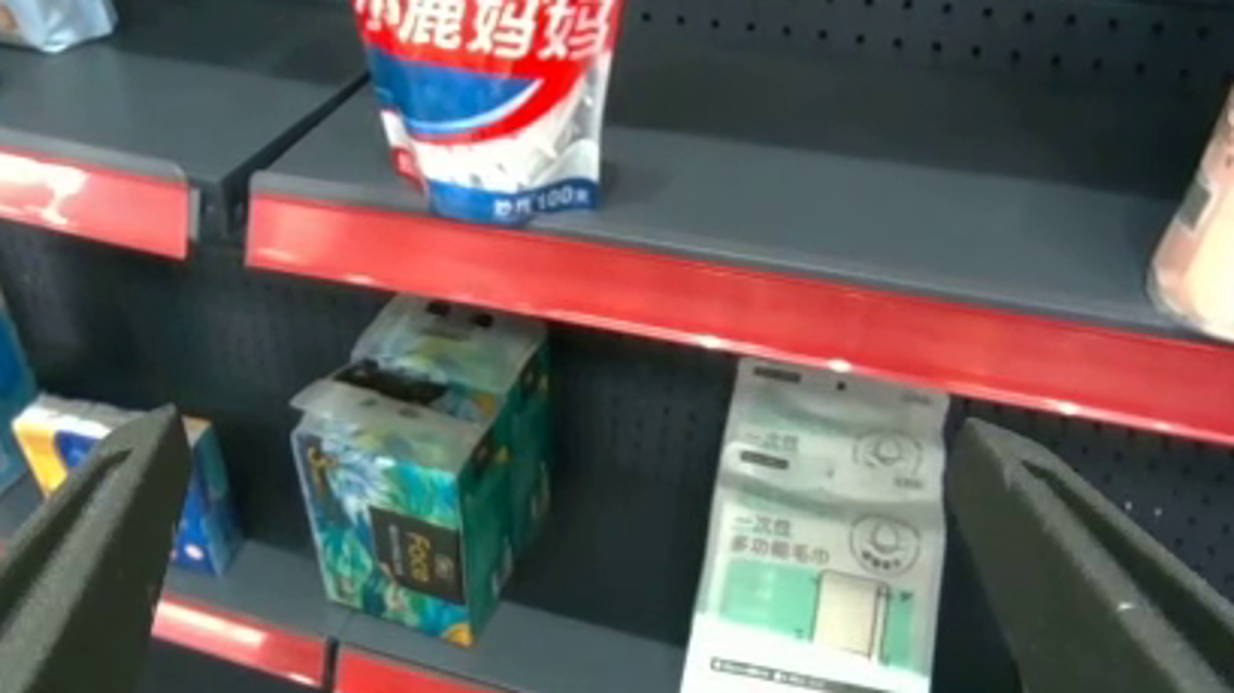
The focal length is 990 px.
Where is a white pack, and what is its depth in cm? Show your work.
Position in the image: (821, 567)
Edge pixels: (705, 547), (937, 589)
Size in the image = sqrt((937 - 705)**2 + (589 - 547)**2) = 236 px
Real size ~ 16.6 cm
Depth = focal length * real size / size in the image = 990 * 16.6 / 236 = 69.6 cm
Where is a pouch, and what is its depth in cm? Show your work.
Position in the image: (479, 71)
Edge pixels: (370, 78), (609, 78)
Size in the image = 609 - 370 = 239 px
Real size ~ 12.0 cm
Depth = focal length * real size / size in the image = 990 * 12.0 / 239 = 49.7 cm
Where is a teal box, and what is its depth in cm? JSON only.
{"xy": [421, 467], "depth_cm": 65.8}
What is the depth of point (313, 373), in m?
0.903
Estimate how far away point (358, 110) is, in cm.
58.4
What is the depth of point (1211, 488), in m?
0.739
